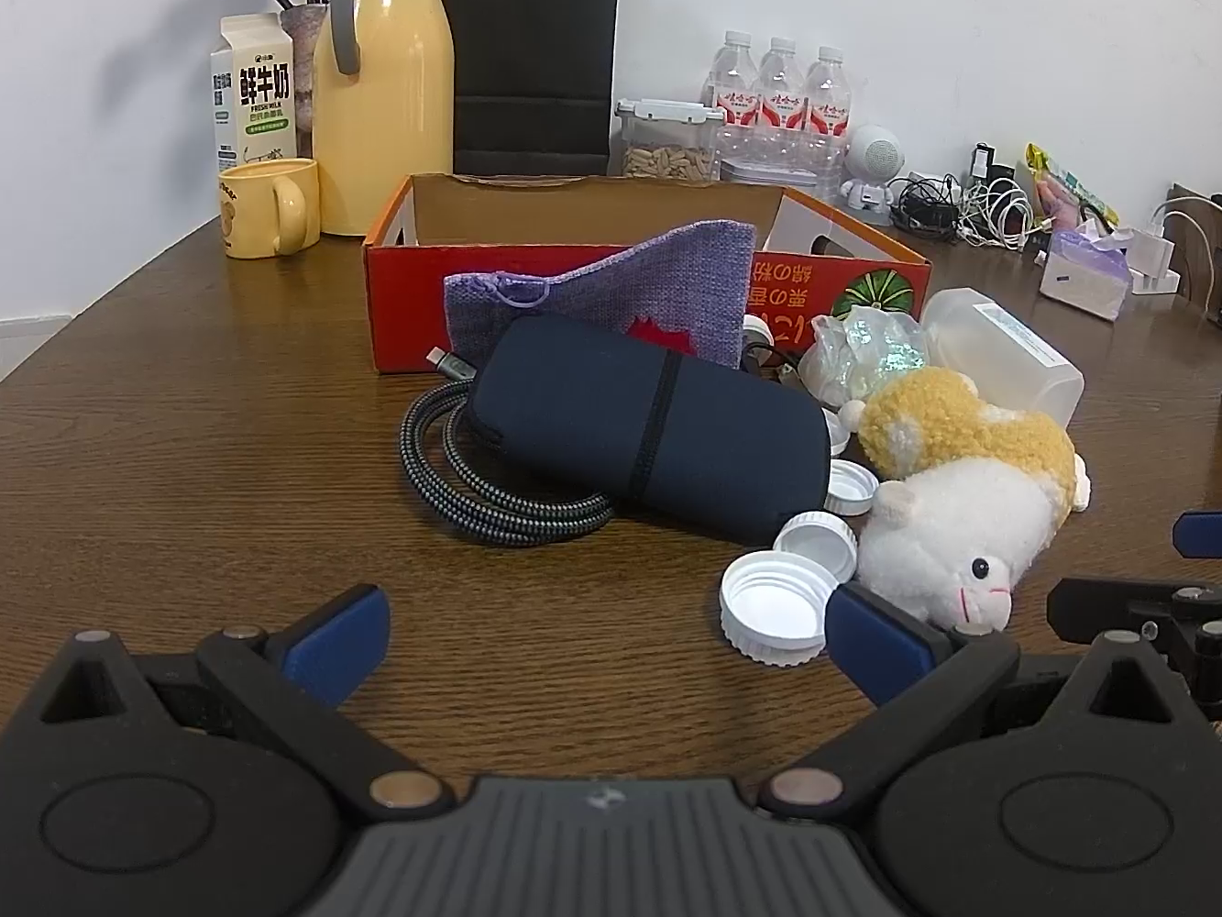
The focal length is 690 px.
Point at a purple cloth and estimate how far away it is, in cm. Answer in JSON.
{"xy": [687, 281], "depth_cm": 31.8}
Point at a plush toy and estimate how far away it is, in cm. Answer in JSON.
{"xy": [982, 485], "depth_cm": 21.5}
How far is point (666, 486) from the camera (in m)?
0.25
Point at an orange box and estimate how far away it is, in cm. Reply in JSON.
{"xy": [820, 261], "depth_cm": 36.9}
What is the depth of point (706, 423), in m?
0.26
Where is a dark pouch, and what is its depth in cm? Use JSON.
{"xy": [717, 447], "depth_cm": 25.3}
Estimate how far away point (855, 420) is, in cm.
29.9
